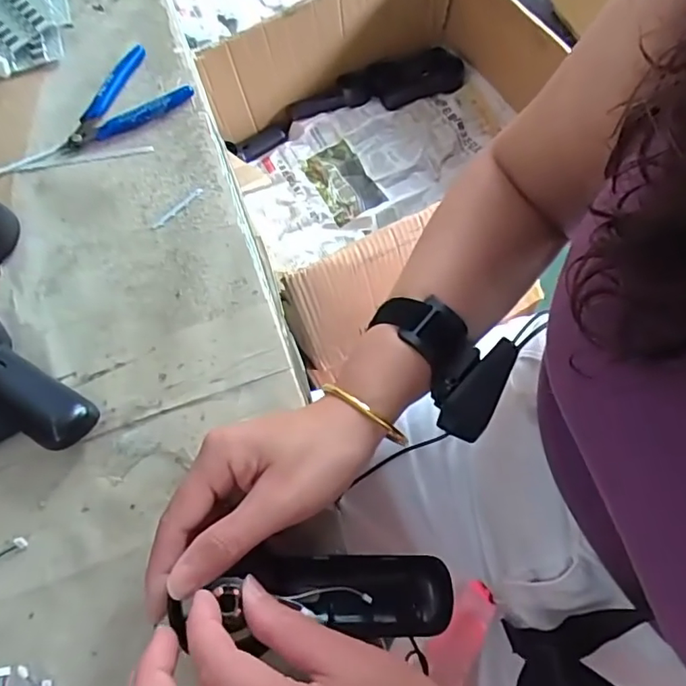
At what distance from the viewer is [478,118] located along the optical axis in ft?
3.00

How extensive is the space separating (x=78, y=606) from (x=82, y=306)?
21.1cm

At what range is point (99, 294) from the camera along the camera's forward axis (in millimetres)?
419

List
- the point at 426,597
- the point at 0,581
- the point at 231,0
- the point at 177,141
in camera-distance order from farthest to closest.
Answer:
the point at 231,0, the point at 177,141, the point at 0,581, the point at 426,597

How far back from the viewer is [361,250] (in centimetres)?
63.6

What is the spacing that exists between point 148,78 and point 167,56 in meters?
0.03

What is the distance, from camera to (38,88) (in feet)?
1.66

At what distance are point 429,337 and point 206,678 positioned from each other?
209 millimetres

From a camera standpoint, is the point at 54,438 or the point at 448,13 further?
the point at 448,13

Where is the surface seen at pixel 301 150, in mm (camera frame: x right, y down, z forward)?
(-72, -333, 930)

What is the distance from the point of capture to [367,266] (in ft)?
2.16

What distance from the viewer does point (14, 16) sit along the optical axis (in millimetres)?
509

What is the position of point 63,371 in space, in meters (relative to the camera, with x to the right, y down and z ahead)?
(-0.206, 0.021, 0.396)

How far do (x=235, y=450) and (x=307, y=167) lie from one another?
2.337ft

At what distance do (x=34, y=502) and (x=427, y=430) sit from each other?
305mm

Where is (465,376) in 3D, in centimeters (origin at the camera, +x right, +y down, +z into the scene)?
(7.7, 2.1, 34.0)

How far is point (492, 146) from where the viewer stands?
0.36 m

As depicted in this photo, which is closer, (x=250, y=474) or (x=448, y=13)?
(x=250, y=474)

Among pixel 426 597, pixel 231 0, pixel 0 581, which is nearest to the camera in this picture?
pixel 426 597

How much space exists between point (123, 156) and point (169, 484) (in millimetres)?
288

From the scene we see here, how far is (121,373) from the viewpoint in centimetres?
39.0

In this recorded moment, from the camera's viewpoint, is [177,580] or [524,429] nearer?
[177,580]

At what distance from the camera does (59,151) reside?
46.8cm
